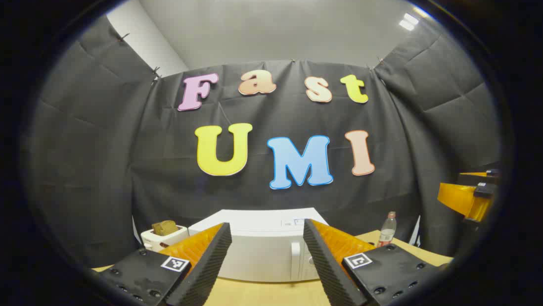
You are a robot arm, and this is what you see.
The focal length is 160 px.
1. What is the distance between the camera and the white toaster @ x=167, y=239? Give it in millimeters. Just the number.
435
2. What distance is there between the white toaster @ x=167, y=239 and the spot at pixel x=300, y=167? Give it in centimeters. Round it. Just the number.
79
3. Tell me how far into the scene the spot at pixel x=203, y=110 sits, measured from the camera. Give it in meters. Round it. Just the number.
0.97
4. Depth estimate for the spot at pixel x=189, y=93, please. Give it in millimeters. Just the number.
1000
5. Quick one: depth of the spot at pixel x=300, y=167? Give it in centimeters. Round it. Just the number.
88
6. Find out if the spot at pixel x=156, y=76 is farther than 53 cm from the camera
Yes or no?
yes
